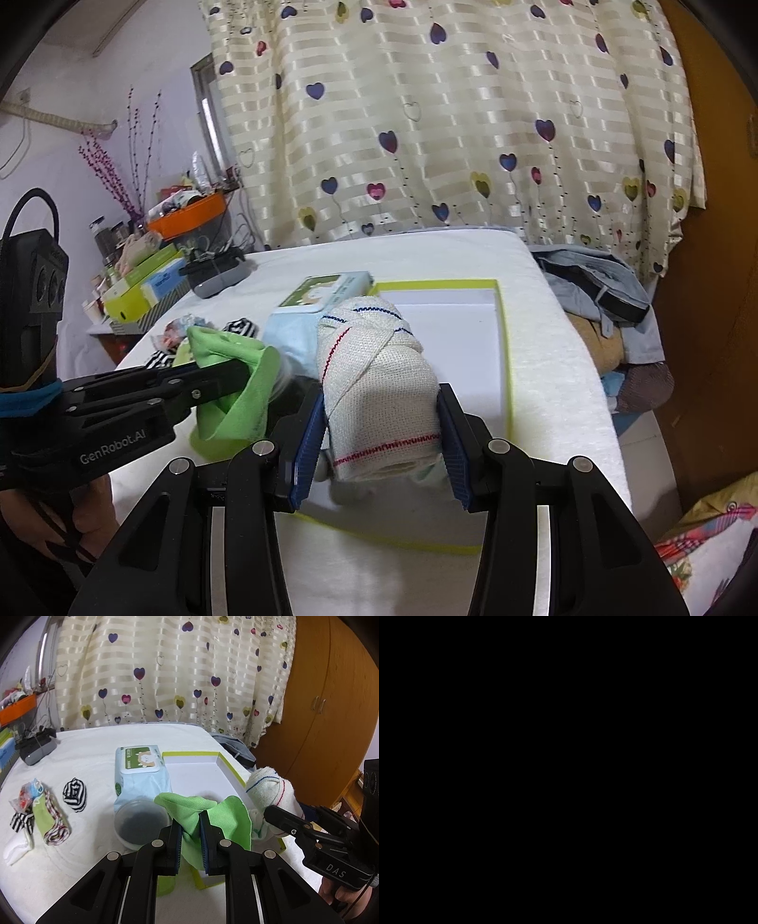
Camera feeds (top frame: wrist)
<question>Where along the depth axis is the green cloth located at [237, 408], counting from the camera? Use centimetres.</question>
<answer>12.4 cm from the camera.</answer>
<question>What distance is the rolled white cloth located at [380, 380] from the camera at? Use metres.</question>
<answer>Somewhere near 0.100 m.</answer>
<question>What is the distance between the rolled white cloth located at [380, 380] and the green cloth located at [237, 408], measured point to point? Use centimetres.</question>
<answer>The distance is about 7.5 cm.</answer>
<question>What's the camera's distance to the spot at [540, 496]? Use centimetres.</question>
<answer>Depth: 6.0 cm.</answer>
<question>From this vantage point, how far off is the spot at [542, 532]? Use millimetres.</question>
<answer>124 mm.</answer>
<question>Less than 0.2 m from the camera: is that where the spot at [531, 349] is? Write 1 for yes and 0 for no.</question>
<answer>0</answer>
